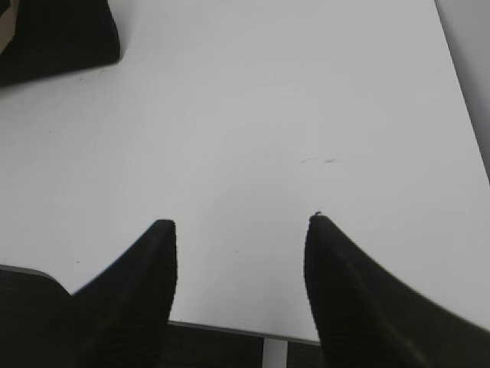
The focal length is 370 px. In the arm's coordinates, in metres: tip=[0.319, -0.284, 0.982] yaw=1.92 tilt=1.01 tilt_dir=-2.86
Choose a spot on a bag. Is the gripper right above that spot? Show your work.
Bag: at (62, 37)
Going straight down, the gripper lands at: (211, 353)
Gap right in the image ≈ -0.161 m
Gap up in the image ≈ 0.282 m
Image right, in the arm's axes = (cos(yaw), sin(yaw)) = (cos(1.92), sin(1.92)) = (-0.342, 0.940)
Image up, in the arm's axes = (-sin(yaw), cos(yaw)) = (-0.940, -0.342)
Move = gap right · image right + gap up · image up = -0.161 · (-0.342, 0.940) + 0.282 · (-0.940, -0.342) = (-0.210, -0.248) m
Goal = tip + move = (0.319, -0.284) + (-0.210, -0.248) = (0.109, -0.532) m
Distance to move = √((-0.210)² + (-0.248)²) = 0.325 m
Lined up (within 0.02 m)? 0.325 ≥ 0.02, so no
